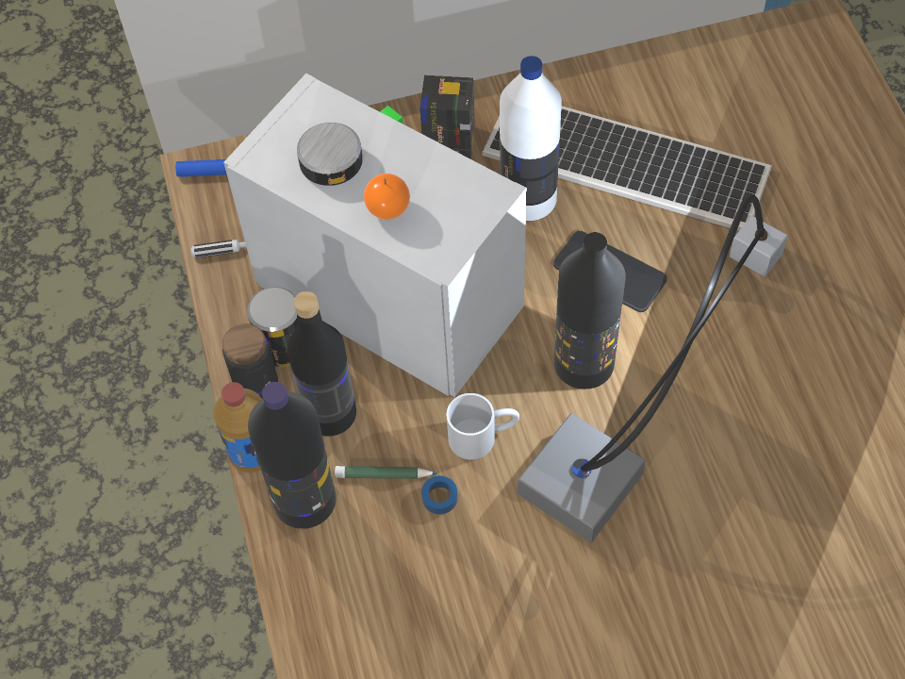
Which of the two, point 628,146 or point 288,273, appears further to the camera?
point 628,146

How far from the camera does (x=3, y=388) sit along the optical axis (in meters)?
3.142

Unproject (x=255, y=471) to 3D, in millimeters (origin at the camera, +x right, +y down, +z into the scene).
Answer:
(-276, 185, 2072)

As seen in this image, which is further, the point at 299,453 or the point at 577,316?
the point at 577,316

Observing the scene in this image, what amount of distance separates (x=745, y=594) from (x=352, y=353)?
0.657 metres

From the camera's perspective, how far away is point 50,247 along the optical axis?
332.4 cm

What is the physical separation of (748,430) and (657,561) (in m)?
0.242

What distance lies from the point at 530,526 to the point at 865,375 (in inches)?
21.19

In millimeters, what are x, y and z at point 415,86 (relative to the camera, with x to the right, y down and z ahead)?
(-70, -475, 2772)

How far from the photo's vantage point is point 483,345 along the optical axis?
212.0cm

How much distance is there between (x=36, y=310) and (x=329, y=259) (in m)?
1.439

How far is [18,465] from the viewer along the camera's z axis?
3048 mm

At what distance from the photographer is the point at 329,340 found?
192.4 cm

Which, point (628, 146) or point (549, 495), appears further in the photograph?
point (628, 146)

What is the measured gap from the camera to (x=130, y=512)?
9.797ft

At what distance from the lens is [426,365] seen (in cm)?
208.7

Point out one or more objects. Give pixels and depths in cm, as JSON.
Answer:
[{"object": "can", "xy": [274, 320], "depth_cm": 207.0}]

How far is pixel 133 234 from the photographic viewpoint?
10.942ft
